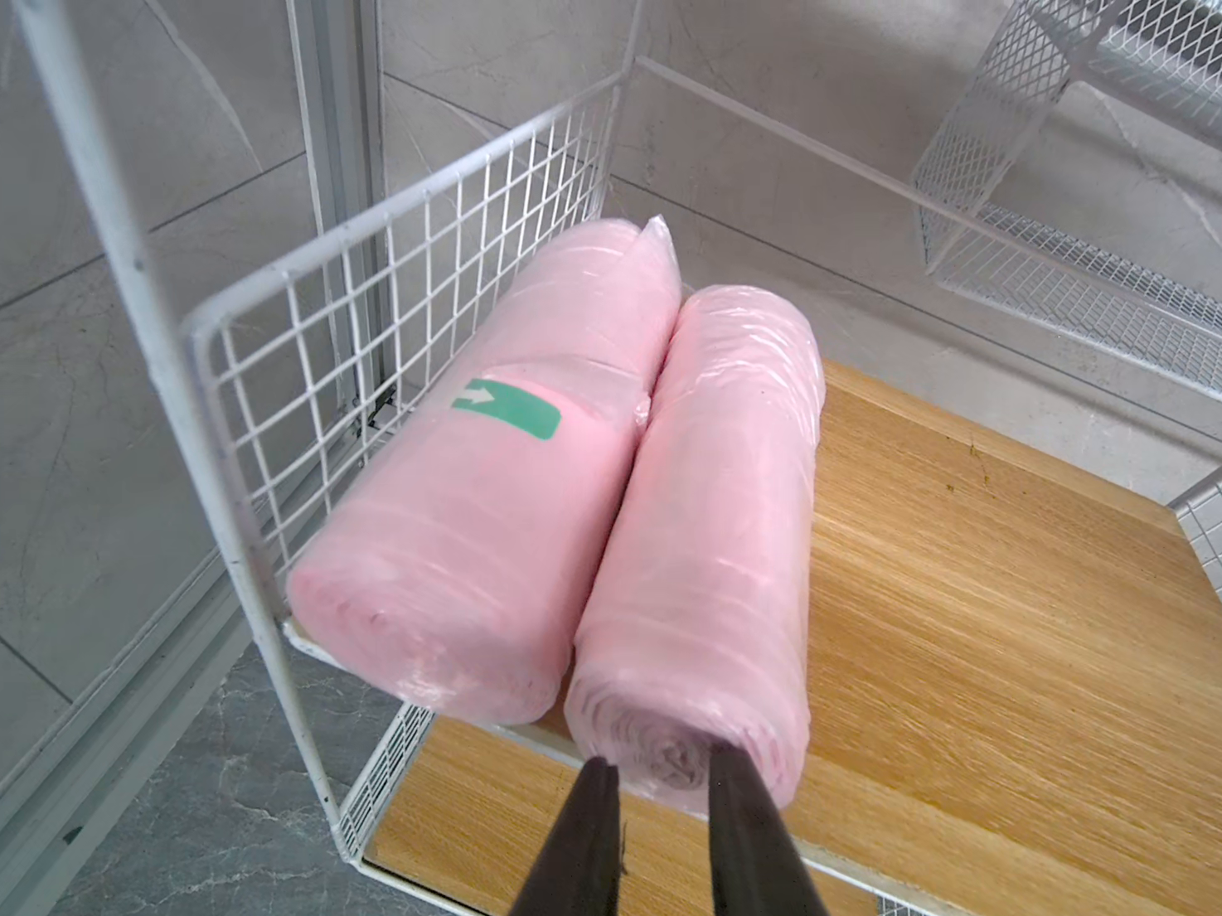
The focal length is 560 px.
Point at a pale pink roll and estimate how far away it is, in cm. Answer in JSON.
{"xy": [692, 627], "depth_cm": 9.0}
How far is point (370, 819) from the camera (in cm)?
29.4
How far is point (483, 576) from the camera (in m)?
0.09
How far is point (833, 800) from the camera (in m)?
0.13
